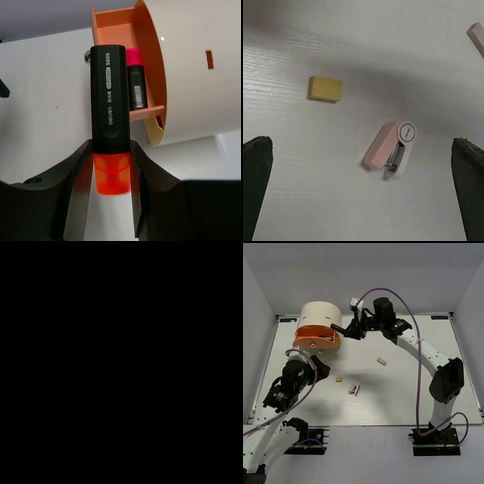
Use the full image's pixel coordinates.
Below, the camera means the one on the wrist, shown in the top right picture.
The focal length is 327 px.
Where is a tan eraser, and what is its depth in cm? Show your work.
Pixel: (325, 88)
Edges: (308, 87), (341, 92)
Span in pixels = sqrt((341 - 308)^2 + (92 - 87)^2) = 33 px
Real span: about 3.5 cm
Distance = focal length * real span / span in pixels = 327 * 3.5 / 33 = 34.7 cm
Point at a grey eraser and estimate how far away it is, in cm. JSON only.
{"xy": [482, 40], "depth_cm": 46.4}
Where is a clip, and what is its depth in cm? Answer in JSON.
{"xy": [390, 147], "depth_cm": 36.0}
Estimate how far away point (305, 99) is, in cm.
34.0
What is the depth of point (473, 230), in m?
0.12
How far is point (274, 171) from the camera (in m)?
0.32
